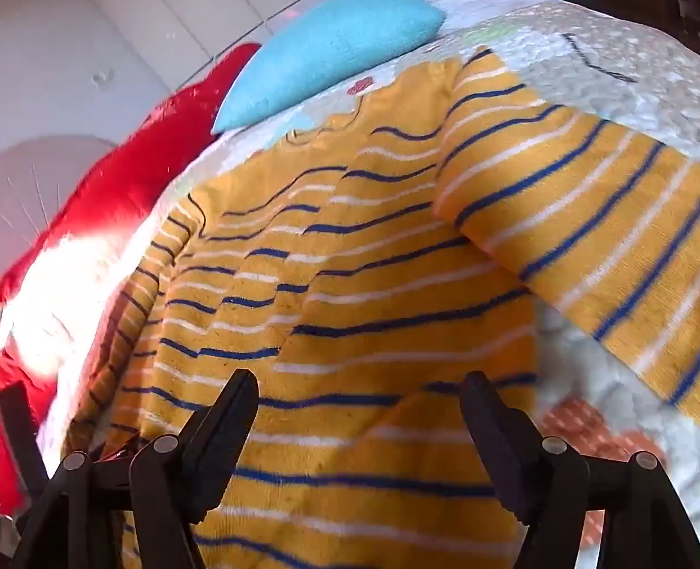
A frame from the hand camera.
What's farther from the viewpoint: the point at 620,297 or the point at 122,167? The point at 122,167
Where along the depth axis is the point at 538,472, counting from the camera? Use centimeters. 6.4 cm
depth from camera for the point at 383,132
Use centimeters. 26.6 cm
